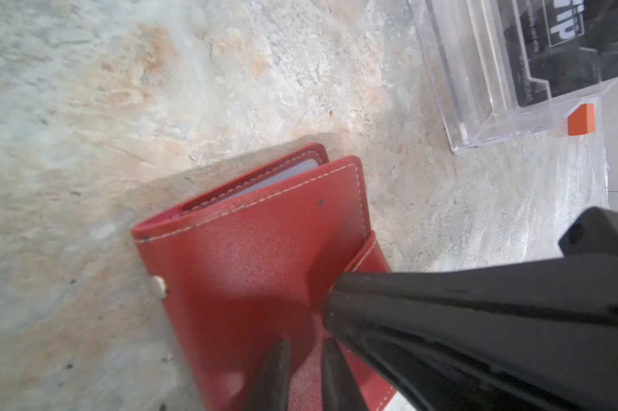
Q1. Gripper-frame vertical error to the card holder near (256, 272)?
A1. 2.4 cm up

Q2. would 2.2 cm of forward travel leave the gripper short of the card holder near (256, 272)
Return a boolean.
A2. false

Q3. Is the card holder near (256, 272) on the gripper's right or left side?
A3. left

